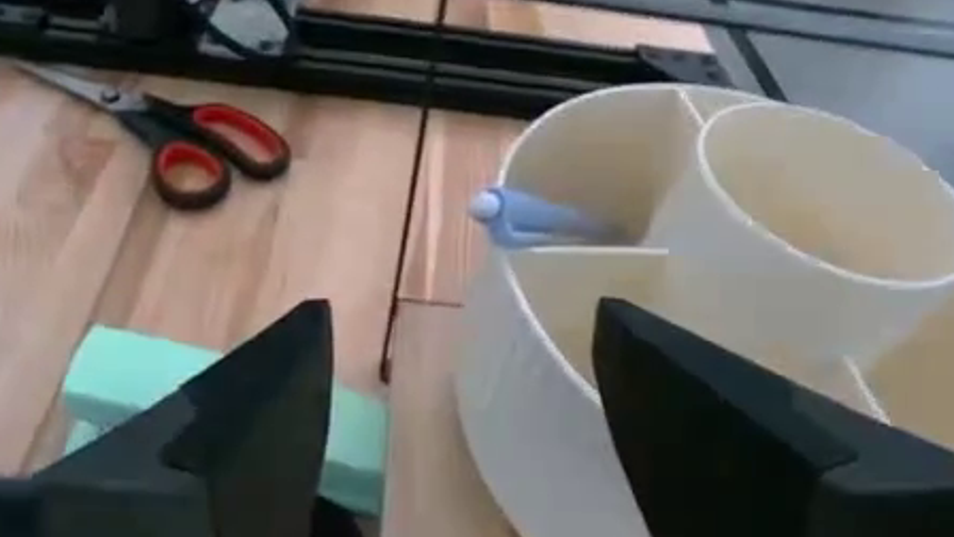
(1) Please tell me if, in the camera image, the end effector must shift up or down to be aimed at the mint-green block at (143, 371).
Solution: down
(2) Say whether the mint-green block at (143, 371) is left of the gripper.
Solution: yes
